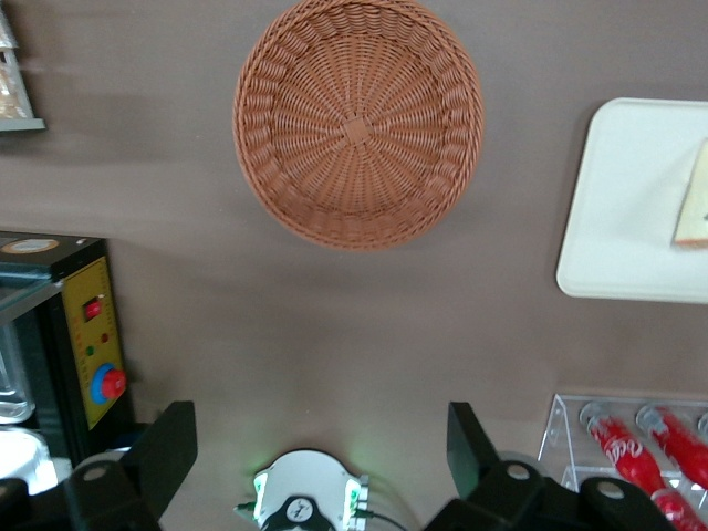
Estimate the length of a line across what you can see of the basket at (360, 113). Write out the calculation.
Real span ≈ 29.1 cm
Edge pixels: (233, 125), (482, 125)
Span in the image = 482 - 233 = 249 px
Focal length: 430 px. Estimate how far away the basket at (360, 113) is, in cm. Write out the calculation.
Distance = focal length × real span / span in the image = 430 × 29.1 / 249 = 50.3 cm
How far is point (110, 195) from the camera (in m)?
0.597
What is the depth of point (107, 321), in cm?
62.9
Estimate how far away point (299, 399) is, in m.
0.712
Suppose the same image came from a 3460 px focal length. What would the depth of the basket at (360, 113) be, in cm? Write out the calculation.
Distance = focal length × real span / span in the image = 3460 × 29.1 / 249 = 404.4 cm
